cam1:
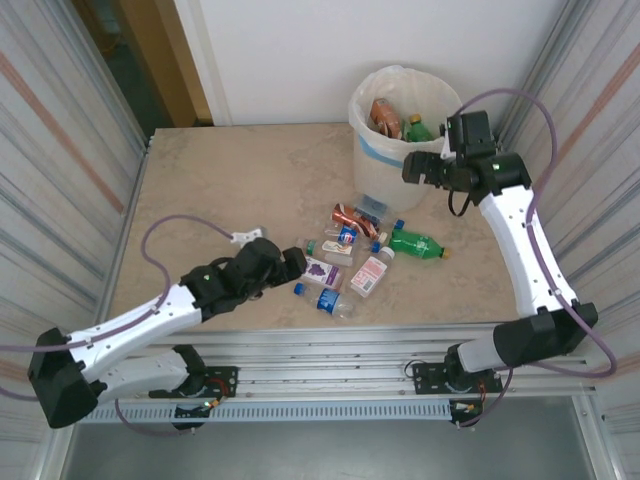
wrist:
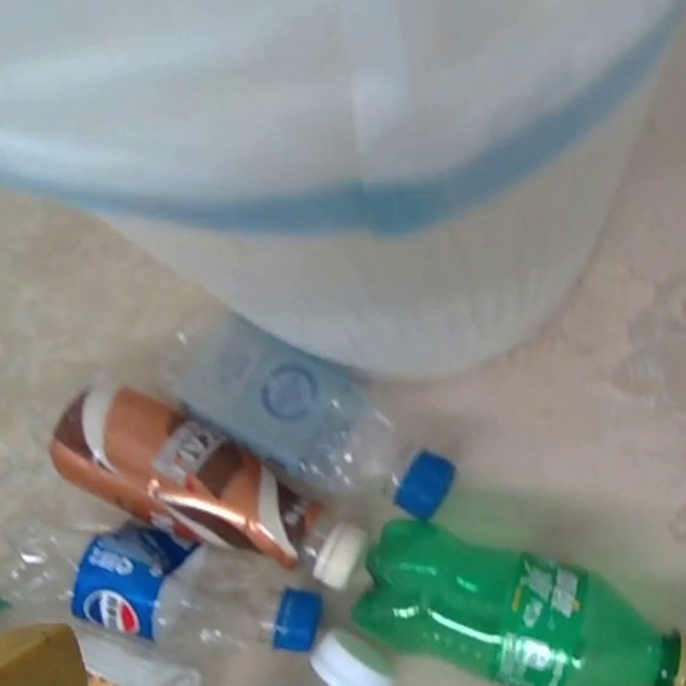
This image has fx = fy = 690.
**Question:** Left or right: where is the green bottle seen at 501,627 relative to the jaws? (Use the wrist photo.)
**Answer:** right

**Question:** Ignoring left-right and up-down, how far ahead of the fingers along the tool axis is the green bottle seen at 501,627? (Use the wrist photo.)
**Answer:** 0.150m

